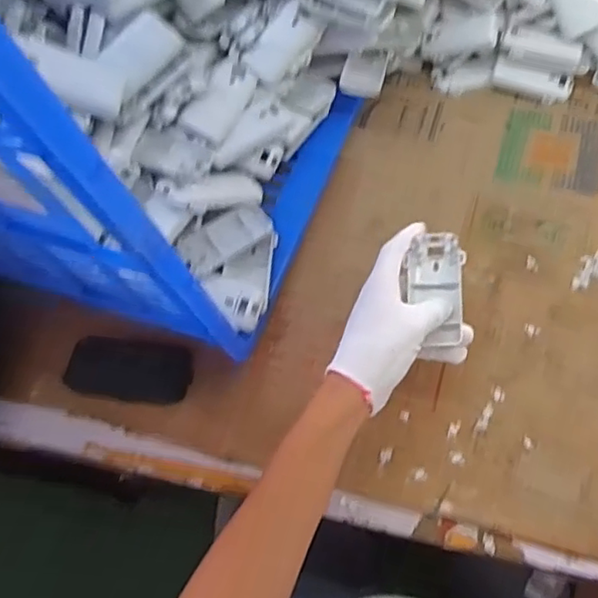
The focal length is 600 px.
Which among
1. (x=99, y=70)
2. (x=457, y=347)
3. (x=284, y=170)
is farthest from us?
(x=284, y=170)

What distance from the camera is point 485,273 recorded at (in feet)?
1.903

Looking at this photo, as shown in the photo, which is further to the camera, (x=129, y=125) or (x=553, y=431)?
(x=129, y=125)

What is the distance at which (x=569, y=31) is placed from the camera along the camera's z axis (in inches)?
24.17

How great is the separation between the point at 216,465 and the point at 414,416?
7.03 inches

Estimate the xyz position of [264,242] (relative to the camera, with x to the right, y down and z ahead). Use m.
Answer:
(-0.030, -0.056, 0.594)

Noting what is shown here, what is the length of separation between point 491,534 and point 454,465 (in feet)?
0.199

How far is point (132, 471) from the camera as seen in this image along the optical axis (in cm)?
58.2

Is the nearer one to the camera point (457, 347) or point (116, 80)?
point (457, 347)

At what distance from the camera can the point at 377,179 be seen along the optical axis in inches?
25.21

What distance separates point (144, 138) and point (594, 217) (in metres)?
0.449

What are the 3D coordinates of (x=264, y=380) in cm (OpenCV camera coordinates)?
(-2.7, 7.3, 59.0)

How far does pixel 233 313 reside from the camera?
563 mm

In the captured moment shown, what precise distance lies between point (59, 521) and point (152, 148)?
0.730 m

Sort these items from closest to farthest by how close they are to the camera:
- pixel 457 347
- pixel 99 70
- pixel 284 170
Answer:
pixel 457 347, pixel 99 70, pixel 284 170

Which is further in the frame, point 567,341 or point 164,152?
point 164,152

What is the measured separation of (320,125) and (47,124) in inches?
15.86

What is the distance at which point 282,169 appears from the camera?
2.072 ft

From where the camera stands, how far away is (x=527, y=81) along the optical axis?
64.0cm

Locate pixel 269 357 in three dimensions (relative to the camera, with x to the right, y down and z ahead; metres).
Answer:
(-0.024, 0.053, 0.595)

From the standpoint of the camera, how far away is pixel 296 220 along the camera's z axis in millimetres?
620

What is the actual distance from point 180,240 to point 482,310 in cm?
29.3

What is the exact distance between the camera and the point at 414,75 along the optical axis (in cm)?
69.0
